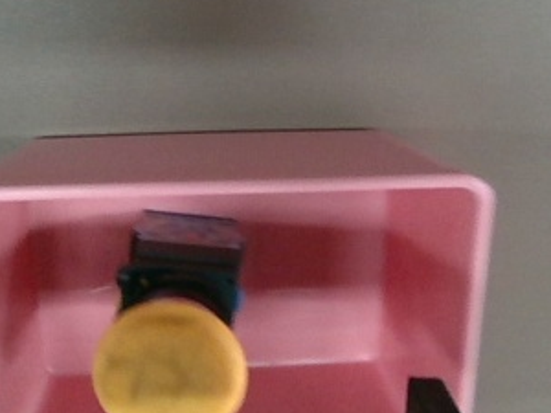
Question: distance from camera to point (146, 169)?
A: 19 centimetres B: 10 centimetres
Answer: A

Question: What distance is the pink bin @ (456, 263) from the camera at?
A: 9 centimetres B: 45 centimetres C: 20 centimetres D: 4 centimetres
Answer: C

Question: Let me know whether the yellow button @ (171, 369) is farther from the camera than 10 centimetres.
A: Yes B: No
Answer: A

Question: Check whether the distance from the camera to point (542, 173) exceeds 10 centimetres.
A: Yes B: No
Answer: A

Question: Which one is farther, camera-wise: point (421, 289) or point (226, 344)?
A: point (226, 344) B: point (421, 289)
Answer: B

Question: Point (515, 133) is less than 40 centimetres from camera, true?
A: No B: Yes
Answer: B

